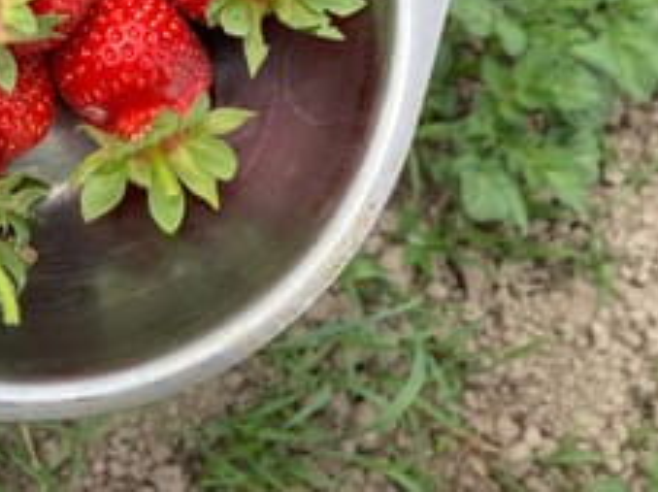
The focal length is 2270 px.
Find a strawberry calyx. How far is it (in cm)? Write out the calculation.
Location: (161, 164)
Edge pixels: (82, 193), (248, 117)
Size in the image = sqrt((248 - 82)**2 + (193 - 117)**2) = 183 px
Real size ~ 3.4 cm
Depth = focal length * real size / size in the image = 2270 * 3.4 / 183 = 42.2 cm
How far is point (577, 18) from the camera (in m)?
0.560
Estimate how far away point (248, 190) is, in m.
0.440
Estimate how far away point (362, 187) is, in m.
0.415
